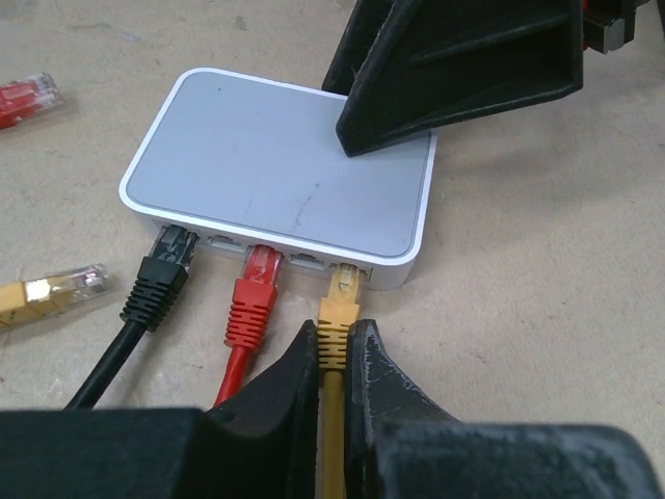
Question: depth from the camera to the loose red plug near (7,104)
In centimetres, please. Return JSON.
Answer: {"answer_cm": 18.5}

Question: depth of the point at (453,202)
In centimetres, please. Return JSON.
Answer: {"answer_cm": 18.1}

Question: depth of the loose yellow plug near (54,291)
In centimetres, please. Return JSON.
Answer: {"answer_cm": 14.9}

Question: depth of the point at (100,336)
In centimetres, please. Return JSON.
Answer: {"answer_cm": 15.4}

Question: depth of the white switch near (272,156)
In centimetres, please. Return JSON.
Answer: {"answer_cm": 16.0}

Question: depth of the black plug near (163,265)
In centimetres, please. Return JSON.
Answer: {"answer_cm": 14.8}

